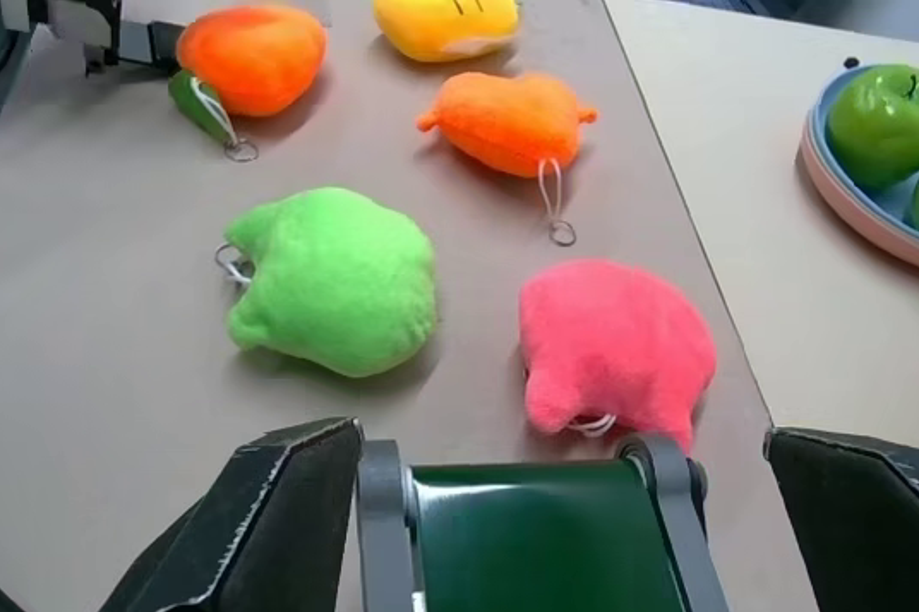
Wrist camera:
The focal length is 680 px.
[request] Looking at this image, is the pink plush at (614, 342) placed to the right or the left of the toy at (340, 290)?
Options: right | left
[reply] right
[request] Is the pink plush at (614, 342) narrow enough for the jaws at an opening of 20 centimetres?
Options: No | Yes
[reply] Yes
